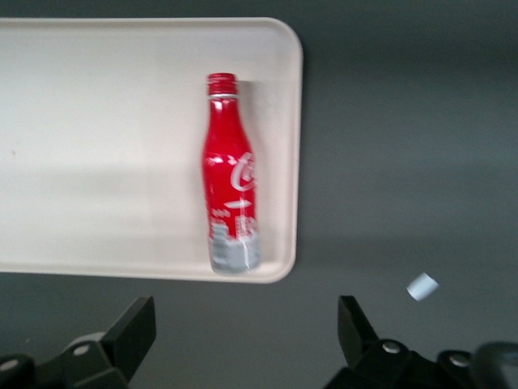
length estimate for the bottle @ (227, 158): 19 cm
